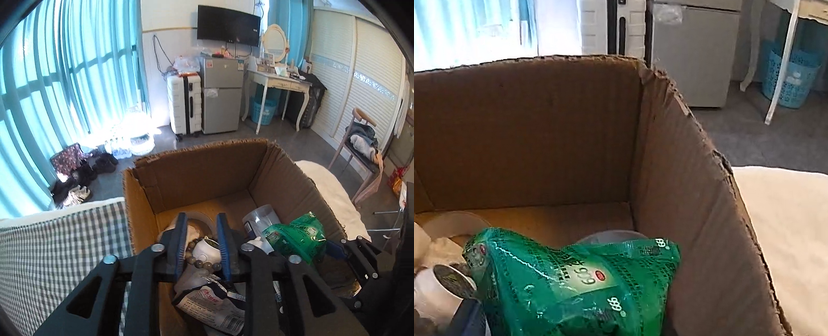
| closest to lens, the crumpled green packet at <580, 308> or the point at <490, 200> | The crumpled green packet at <580, 308> |
| estimated depth of the point at <630, 234> | 231 millimeters |
| closer: the point at <717, 14> or the point at <454, 198> | The point at <454, 198> |
| distance camera to the point at <726, 312> | 133 millimeters |
| Euclidean the point at <630, 234>–the crumpled green packet at <580, 308> | 146 millimeters |
| the point at <726, 312> distance from the point at <490, 200> | 224 millimeters |
| camera-to-point at <547, 25> distance | 1683 millimeters |
